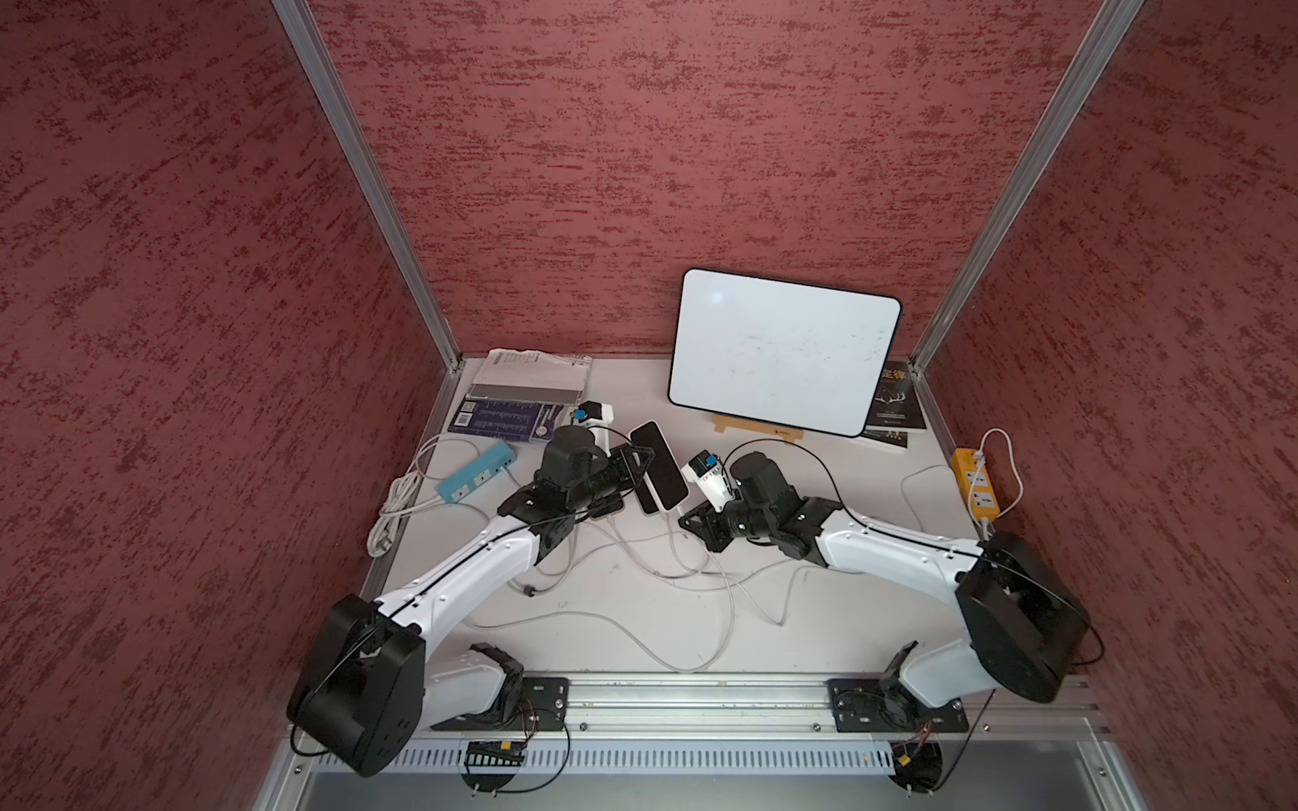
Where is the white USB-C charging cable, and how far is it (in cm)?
(727, 643), 79.9 cm
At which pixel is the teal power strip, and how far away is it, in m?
(452, 489), 0.951 m
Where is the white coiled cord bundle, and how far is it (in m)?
(377, 541), 0.916 m
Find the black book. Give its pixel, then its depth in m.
(894, 413), 1.091 m
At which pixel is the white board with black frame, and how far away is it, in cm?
(814, 358), 96.9 cm
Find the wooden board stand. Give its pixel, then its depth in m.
(790, 435), 1.032 m
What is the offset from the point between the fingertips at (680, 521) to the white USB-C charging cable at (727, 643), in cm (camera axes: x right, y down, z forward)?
7.5, 19.0, -4.1
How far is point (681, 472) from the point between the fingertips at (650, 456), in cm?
6.3
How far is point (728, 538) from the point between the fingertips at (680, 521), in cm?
10.3
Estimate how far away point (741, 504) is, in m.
0.743
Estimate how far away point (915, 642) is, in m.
0.678
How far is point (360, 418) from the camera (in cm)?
90.5
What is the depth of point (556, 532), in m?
0.614
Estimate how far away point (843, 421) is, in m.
1.008
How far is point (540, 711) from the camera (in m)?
0.742
